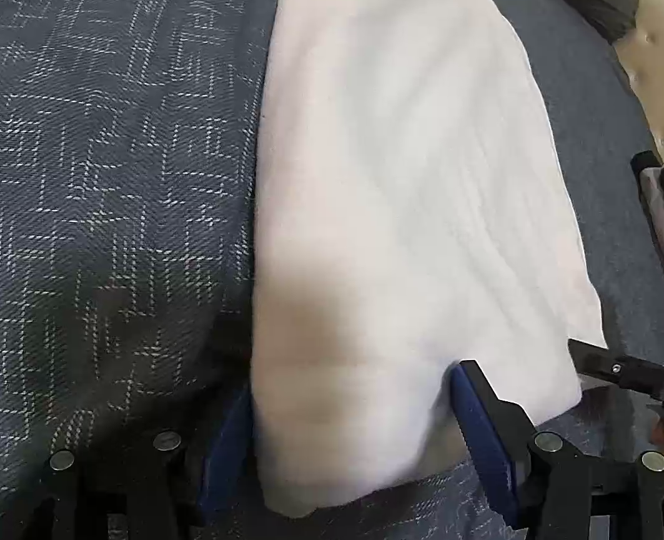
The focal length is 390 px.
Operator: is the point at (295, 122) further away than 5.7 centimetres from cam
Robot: yes
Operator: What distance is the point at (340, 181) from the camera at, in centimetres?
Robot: 9.9 centimetres
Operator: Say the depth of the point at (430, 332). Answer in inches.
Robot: 4.1 inches
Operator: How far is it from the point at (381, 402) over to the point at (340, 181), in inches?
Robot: 2.3 inches
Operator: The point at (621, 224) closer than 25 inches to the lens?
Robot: yes
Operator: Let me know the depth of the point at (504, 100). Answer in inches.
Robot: 6.8 inches
